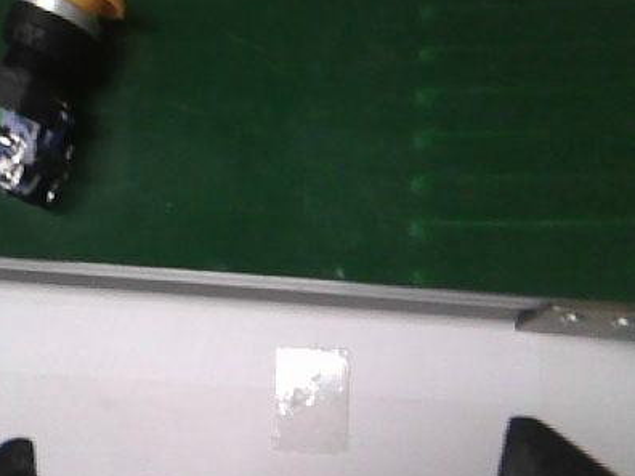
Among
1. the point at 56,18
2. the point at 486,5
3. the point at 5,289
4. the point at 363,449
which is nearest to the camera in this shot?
the point at 56,18

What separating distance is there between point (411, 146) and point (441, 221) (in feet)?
0.092

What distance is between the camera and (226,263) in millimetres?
266

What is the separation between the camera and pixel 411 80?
27.5cm

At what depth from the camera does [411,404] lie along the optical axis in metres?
0.318

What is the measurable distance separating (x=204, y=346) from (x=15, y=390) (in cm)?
8.3

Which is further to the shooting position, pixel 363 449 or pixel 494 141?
pixel 363 449

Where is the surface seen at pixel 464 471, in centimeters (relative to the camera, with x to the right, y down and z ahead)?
(5.8, 9.3, 31.1)

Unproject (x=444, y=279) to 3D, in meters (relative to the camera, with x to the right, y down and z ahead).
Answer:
(0.042, 0.014, 0.260)

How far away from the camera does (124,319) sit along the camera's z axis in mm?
332

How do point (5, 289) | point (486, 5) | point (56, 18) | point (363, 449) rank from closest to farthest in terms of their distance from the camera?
point (56, 18) → point (486, 5) → point (363, 449) → point (5, 289)

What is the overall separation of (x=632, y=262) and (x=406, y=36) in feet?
0.349

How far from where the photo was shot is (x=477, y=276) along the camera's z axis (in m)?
0.260

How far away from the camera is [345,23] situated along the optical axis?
281 millimetres

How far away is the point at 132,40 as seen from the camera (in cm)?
28.4

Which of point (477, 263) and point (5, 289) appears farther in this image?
point (5, 289)

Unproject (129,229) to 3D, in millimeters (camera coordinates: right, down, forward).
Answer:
(-66, -3, 271)

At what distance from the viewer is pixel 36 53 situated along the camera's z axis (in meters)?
0.259

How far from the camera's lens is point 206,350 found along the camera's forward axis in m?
0.328

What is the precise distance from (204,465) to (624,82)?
212 millimetres

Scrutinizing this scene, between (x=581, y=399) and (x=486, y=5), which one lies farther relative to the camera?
(x=581, y=399)

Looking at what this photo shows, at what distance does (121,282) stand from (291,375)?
8.2cm

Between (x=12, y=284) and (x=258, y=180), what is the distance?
138 mm
